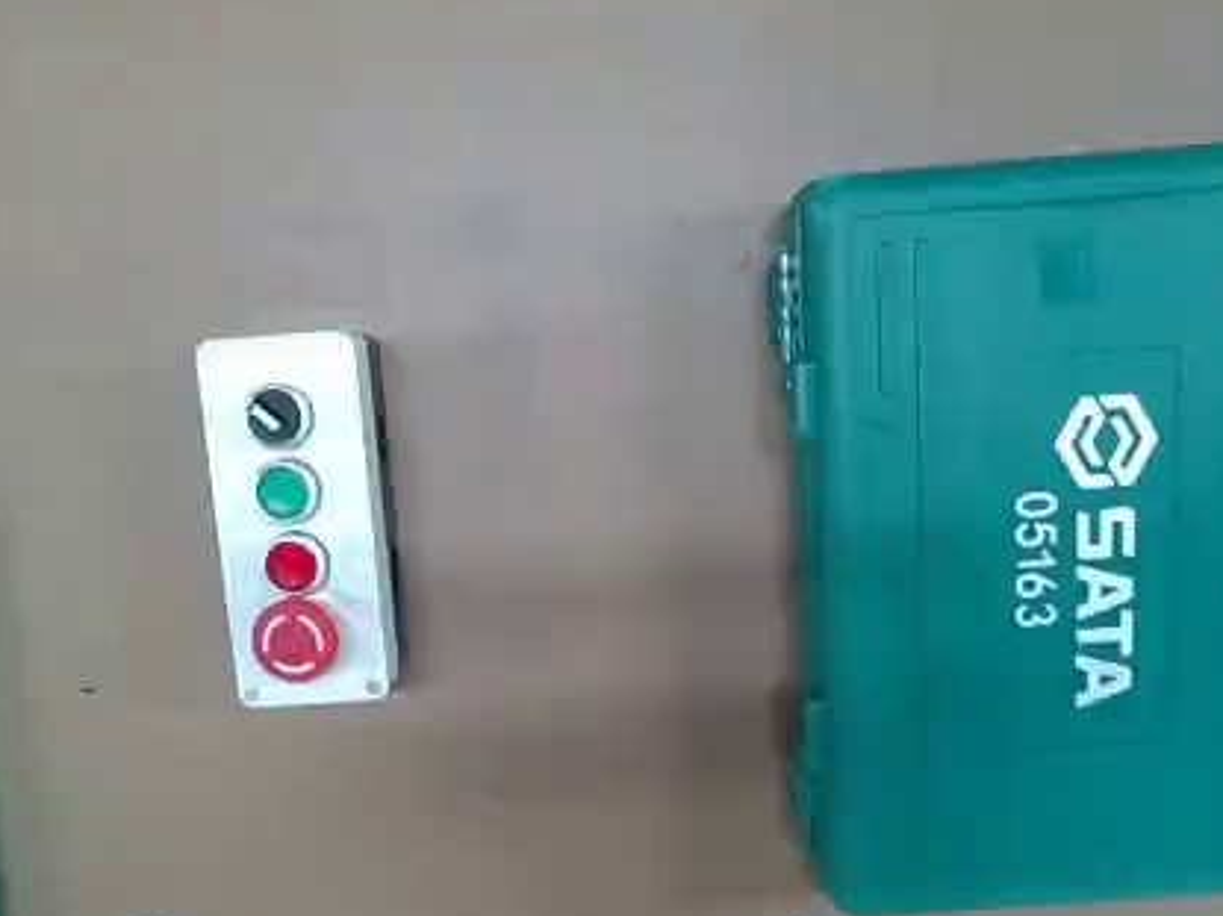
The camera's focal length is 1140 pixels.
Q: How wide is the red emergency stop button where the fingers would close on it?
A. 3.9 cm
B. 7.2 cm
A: A
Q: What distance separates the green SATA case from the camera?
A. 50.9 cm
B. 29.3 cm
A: A
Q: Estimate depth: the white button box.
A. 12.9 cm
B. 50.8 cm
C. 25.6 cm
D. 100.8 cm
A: B
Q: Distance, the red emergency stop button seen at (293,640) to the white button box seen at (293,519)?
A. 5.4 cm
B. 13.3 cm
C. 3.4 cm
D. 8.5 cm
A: A
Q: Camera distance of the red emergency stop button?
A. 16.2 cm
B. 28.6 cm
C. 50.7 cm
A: C
